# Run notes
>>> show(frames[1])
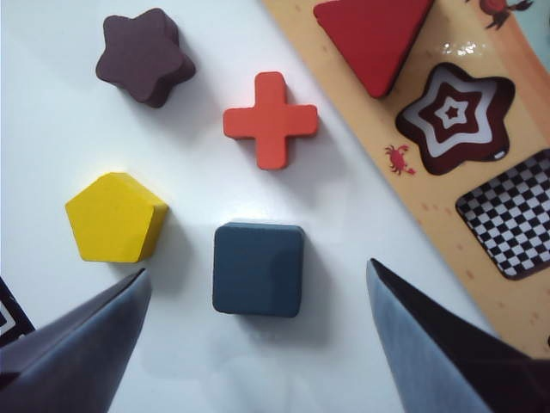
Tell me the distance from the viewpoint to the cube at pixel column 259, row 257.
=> roughly 15.2 centimetres
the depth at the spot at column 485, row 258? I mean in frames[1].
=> roughly 14.6 centimetres
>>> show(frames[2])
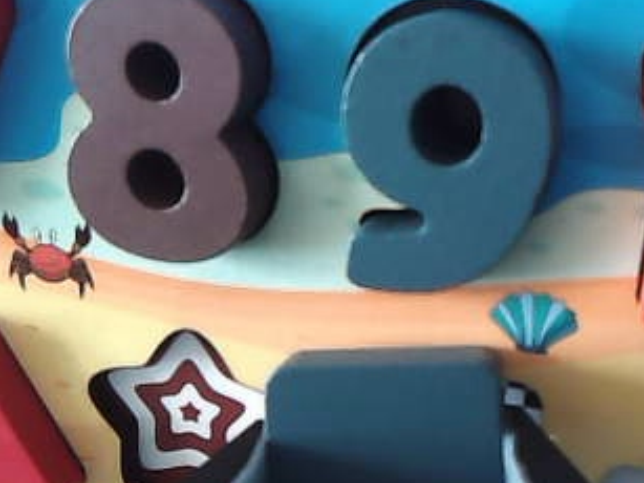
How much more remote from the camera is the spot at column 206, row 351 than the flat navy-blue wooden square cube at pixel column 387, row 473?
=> roughly 5.9 centimetres
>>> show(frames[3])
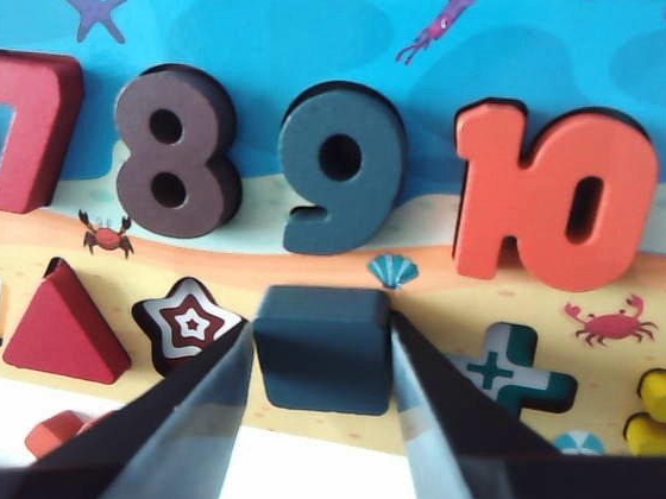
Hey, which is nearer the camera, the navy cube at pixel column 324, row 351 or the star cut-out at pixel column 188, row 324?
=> the navy cube
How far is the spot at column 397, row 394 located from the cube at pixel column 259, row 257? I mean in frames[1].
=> roughly 8.3 centimetres
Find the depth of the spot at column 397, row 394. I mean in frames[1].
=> roughly 16.4 centimetres
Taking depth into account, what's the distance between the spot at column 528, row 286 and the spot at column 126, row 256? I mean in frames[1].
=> roughly 15.4 centimetres
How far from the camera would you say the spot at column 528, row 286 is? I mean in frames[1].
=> roughly 14.4 centimetres
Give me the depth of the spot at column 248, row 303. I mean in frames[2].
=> roughly 16.0 centimetres
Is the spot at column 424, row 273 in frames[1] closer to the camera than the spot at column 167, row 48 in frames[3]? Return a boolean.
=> false
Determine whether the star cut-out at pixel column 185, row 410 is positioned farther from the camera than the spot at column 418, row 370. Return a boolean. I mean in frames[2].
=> true
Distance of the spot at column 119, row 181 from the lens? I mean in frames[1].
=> roughly 15.7 centimetres
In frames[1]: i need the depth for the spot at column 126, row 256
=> roughly 15.9 centimetres
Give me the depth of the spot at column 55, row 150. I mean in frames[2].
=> roughly 16.1 centimetres
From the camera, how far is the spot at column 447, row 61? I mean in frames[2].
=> roughly 12.5 centimetres
